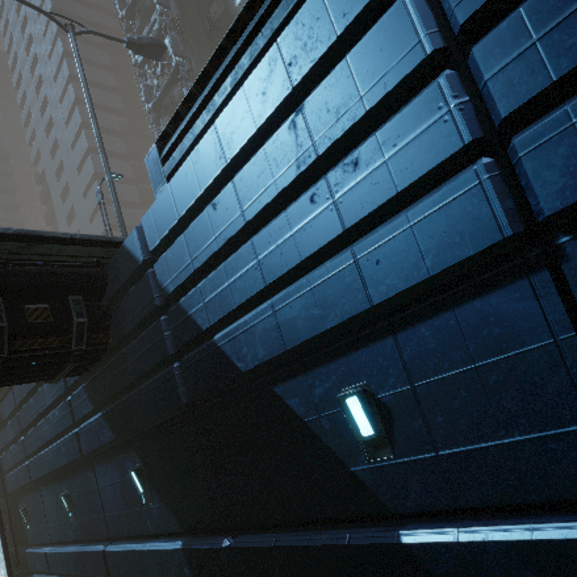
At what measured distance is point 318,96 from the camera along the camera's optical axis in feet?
16.6

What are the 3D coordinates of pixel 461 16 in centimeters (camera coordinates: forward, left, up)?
(384, -152, 233)

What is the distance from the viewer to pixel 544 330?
3.44 metres

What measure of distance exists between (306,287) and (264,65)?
113 inches

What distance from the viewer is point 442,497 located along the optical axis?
4084mm

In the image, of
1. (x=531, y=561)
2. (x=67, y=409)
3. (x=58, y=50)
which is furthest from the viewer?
(x=58, y=50)

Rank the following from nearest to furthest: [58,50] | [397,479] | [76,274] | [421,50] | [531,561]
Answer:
1. [531,561]
2. [421,50]
3. [397,479]
4. [76,274]
5. [58,50]

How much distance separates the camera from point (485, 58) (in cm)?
368

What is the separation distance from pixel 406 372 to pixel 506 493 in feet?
4.92

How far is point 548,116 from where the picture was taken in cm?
335

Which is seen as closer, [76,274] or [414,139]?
[414,139]

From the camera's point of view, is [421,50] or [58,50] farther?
[58,50]

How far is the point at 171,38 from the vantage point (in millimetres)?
29900

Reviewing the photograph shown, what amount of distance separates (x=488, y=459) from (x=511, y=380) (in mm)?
826

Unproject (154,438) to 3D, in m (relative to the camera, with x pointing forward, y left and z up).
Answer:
(8.71, 2.78, -3.16)

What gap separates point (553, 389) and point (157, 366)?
6.76m

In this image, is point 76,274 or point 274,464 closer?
point 274,464

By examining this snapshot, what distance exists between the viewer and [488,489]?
3741 millimetres

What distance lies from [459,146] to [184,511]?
7.82 m

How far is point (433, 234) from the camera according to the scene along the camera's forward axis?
3996 mm

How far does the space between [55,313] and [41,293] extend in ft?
1.54

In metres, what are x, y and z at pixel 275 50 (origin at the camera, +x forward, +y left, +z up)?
(5.57, 0.13, 2.86)

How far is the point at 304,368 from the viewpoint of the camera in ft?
18.2
